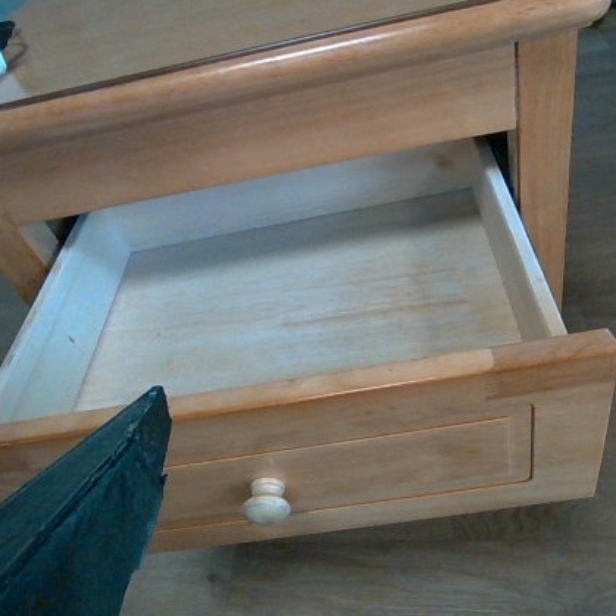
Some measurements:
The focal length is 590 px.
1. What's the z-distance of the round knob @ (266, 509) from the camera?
30.3 centimetres
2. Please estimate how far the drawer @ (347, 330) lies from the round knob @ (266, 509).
16.4 centimetres
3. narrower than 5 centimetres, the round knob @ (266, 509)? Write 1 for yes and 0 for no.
1
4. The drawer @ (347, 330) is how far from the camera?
44.0 centimetres
